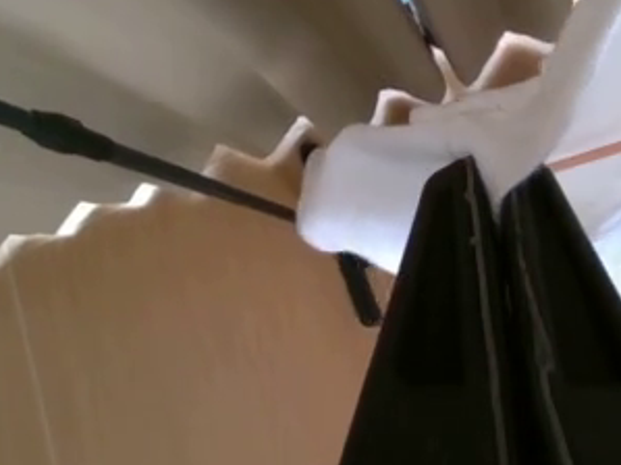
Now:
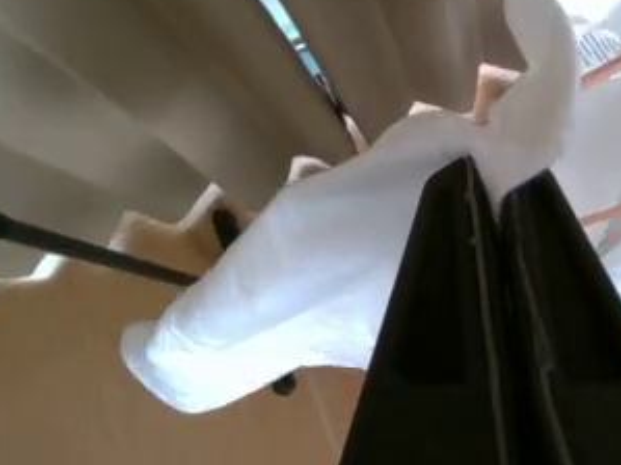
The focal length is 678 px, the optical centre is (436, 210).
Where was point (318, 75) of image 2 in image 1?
[408, 4]
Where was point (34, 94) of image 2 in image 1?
[135, 24]
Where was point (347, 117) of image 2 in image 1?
[436, 48]
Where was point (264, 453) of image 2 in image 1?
[353, 384]
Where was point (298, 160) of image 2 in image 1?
[385, 94]
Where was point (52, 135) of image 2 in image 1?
[152, 67]
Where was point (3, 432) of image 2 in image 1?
[111, 355]
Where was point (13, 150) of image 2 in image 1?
[116, 82]
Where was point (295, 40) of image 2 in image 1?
out of view
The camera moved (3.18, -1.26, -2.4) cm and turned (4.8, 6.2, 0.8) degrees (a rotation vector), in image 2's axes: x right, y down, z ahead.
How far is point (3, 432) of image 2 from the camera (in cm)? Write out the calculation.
In image 1: (111, 355)
Lens distortion: small
Corrected for the turn = (111, 355) rotated by (-4.8, -6.2, -0.8) degrees = (9, 432)
Shift in x = 9 - 3 = 6 px, too small to triangulate
Depth ~ 135.9 cm
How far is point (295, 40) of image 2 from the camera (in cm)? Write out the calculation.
In image 1: out of view, so can't triangulate
Depth ~ 92.9 cm
